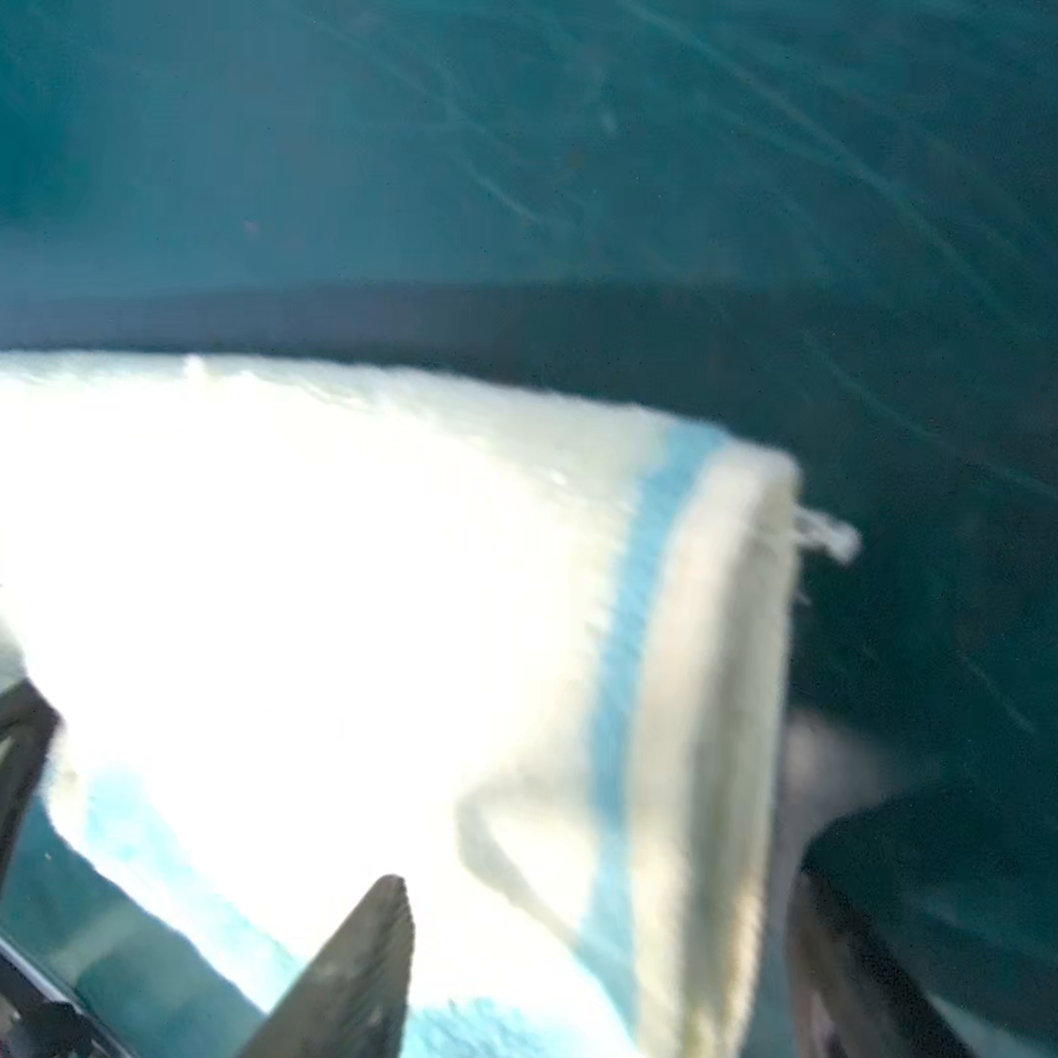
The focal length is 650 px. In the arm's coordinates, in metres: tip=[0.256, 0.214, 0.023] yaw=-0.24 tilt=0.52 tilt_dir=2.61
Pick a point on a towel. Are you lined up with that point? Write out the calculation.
Towel: pixel (394, 617)
Where the gripper would land: (580, 907)
Gap right in the picture ≈ -0.028 m
Gap up in the picture ≈ 0.038 m
Picture right, in the arm's axes = (cos(yaw), sin(yaw)) = (cos(-0.24), sin(-0.24)) = (0.971, -0.238)
Picture up, in the arm's axes = (-sin(yaw), cos(yaw)) = (0.238, 0.971)
Move = gap right · picture right + gap up · picture up = -0.028 · (0.971, -0.238) + 0.038 · (0.238, 0.971) = (-0.018, 0.044) m
Target = tip + move = (0.256, 0.214) + (-0.018, 0.044) = (0.238, 0.258) m
Length of the move = √((-0.018)² + 0.044²) = 0.048 m
Lined up (within 0.02 m)? 0.048 ≥ 0.02, so no
